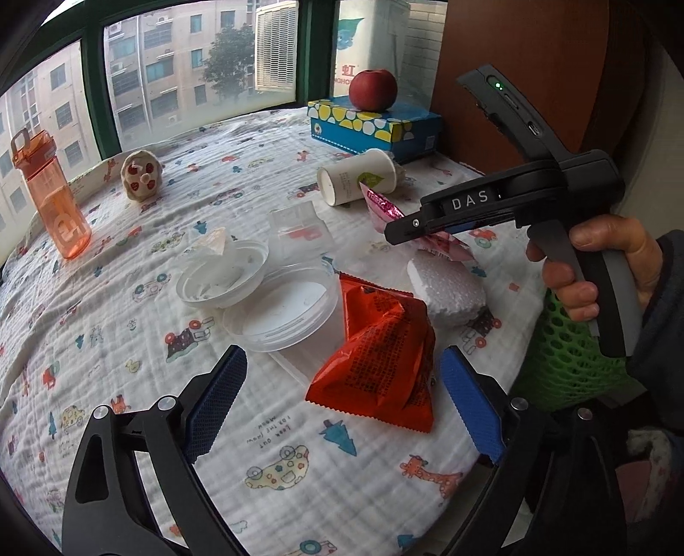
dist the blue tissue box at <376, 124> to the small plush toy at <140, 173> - 389 millimetres
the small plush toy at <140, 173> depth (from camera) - 305 millimetres
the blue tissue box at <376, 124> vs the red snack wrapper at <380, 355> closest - the red snack wrapper
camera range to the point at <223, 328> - 208 millimetres
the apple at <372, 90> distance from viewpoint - 355 millimetres
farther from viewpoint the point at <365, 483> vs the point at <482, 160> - the point at <482, 160>
